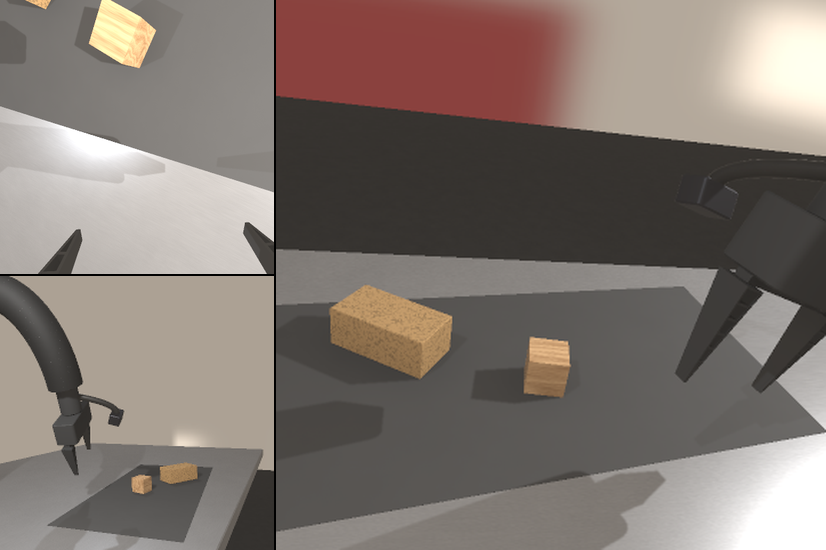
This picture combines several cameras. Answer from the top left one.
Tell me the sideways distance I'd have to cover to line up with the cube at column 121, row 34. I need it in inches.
1.2 in to the left.
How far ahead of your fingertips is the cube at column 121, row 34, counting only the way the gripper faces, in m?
0.074 m.
